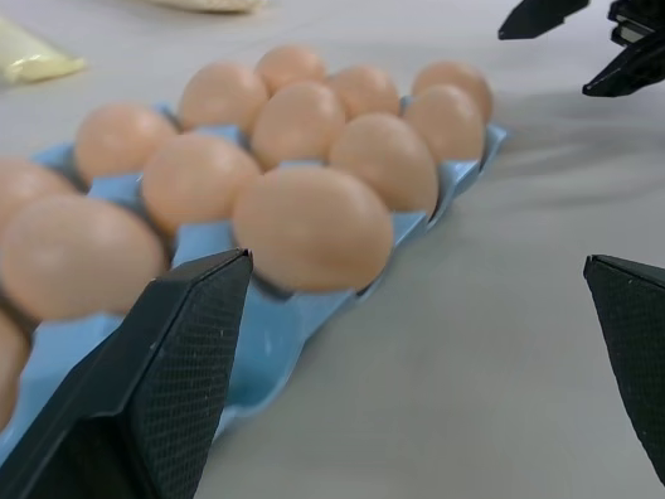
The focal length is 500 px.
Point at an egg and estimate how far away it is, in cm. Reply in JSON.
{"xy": [316, 229], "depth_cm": 14.5}
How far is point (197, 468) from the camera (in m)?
0.073
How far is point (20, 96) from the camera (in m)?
0.314
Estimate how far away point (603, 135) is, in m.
0.293
